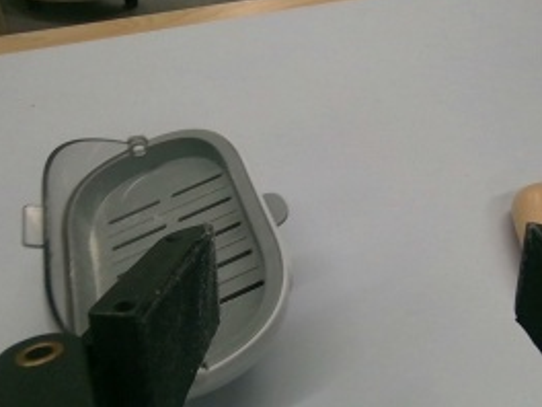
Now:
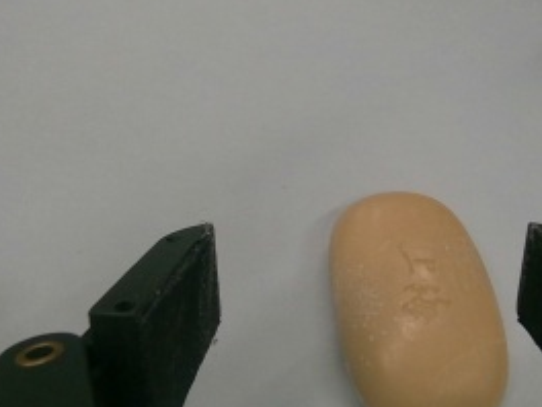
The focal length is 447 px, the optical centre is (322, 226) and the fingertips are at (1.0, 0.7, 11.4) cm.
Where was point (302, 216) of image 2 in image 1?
[479, 198]
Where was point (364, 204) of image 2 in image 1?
[531, 189]
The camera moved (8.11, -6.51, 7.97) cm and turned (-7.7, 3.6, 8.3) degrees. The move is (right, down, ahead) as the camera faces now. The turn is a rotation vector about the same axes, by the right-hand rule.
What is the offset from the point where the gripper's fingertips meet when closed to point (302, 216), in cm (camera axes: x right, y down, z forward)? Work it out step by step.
Same point in image 1: (479, 198)
Lens distortion: small
Without the rotation = (479, 198) rotated by (7.7, -3.6, -8.3) degrees = (441, 118)
Shift in x = 441 - 302 = 139 px
Pixels from centre = 441 - 322 = 119 px
Depth = (focal length · move right - pixels from centre · move ahead) / shift = (447 · 8.11 - 119 · 7.97) / 139 = (3625.17 - 948.43) / 139 = 2676.74 / 139 = 19.3 cm
Right of the camera = (x - centre x) · depth / focal length = (302 - 322) · 19.3 / 447 = -0.9 cm
Down from the camera = (y - centre y) · depth / focal length = (216 - 226) · 19.3 / 447 = -0.4 cm
From the fingertips = (right, down, depth) - fingertips = (-0.9, -0.4, 19.3) - (1.0, 0.7, 11.4) = (-1.9, -1.1, 7.9) cm
Would closing now pinch that exact spot? no
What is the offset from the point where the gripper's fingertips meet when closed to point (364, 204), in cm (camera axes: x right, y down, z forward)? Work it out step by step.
Same point in image 1: (531, 189)
Lens distortion: small
Without the rotation = (531, 189) rotated by (7.7, -3.6, -8.3) degrees = (491, 101)
Shift in x = 491 - 364 = 127 px
Pixels from centre = 491 - 322 = 169 px
Depth = (focal length · move right - pixels from centre · move ahead) / shift = (447 · 8.11 - 169 · 7.97) / 127 = (3625.17 - 1346.93) / 127 = 2278.24 / 127 = 17.9 cm
Right of the camera = (x - centre x) · depth / focal length = (364 - 322) · 17.9 / 447 = 1.7 cm
Down from the camera = (y - centre y) · depth / focal length = (204 - 226) · 17.9 / 447 = -0.9 cm
From the fingertips = (right, down, depth) - fingertips = (1.7, -0.9, 17.9) - (1.0, 0.7, 11.4) = (0.7, -1.6, 6.5) cm
Would closing now pinch that exact spot? no
